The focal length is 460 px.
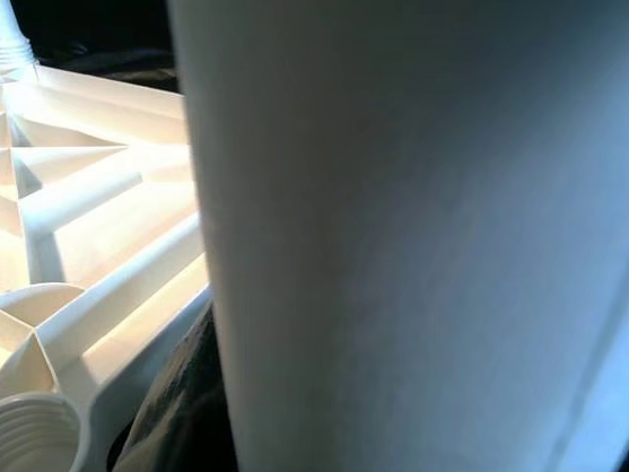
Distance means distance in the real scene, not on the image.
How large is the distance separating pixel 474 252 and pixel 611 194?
0.015 m

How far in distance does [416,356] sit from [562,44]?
0.036 m

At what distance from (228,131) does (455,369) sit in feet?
0.125

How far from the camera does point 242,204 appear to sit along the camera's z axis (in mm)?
54

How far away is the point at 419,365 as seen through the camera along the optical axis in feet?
0.175

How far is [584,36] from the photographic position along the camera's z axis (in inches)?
1.55

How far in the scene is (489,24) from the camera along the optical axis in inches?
1.56

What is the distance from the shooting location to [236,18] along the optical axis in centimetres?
4.5

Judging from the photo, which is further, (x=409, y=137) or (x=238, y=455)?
(x=238, y=455)

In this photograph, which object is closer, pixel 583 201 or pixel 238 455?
pixel 583 201

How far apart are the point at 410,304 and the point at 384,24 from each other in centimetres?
2.9

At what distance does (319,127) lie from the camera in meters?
0.046

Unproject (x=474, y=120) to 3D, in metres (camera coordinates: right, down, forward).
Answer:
(0.015, -0.011, 0.043)

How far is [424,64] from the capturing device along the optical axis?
4.2 cm

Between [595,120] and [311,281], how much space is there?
33mm

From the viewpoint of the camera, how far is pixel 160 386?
0.068 meters

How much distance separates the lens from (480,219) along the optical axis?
46 mm

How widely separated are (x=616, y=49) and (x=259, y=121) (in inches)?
1.37

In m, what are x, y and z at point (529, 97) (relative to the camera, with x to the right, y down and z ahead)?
(0.020, -0.013, 0.041)

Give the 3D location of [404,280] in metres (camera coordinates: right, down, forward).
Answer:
(0.010, 0.005, 0.050)
